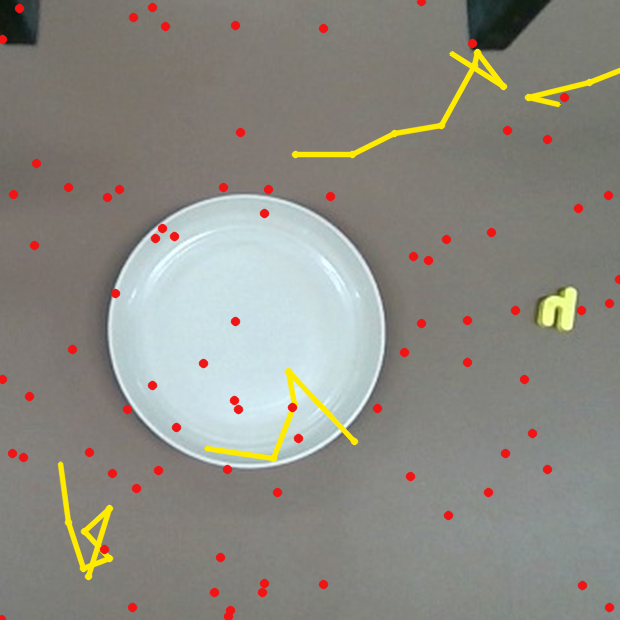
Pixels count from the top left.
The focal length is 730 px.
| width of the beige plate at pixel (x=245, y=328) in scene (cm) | 20 |
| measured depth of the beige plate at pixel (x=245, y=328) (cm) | 54 |
